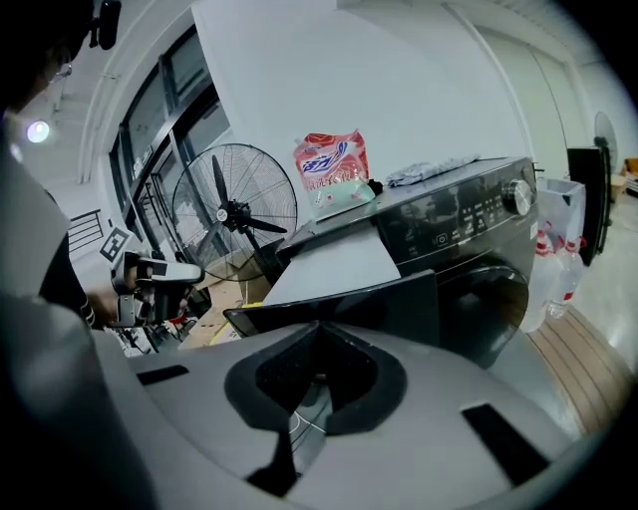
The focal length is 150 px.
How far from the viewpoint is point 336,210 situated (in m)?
0.357

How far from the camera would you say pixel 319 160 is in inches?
15.24

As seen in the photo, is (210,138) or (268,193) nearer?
(268,193)

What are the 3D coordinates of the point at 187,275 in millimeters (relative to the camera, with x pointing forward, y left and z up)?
(184, 203, -38)

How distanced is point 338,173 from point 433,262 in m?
0.272

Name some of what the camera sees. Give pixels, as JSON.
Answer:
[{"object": "dark panel", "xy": [349, 298]}]

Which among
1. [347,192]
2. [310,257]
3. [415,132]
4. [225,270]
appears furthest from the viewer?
[225,270]

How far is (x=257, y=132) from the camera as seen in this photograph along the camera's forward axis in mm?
837

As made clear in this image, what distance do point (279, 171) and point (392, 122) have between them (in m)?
0.765

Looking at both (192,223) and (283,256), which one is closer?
(283,256)

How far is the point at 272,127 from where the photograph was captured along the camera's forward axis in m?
0.814

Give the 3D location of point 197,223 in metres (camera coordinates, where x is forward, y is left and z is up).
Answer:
(1.517, 1.496, 0.328)

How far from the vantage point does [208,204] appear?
1.439 m

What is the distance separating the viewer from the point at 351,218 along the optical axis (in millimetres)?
263

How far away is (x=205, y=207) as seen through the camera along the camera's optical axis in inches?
57.12

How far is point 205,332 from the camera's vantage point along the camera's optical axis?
85.3 centimetres

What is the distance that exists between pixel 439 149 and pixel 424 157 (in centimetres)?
13.4

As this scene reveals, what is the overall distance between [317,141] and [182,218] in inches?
83.76
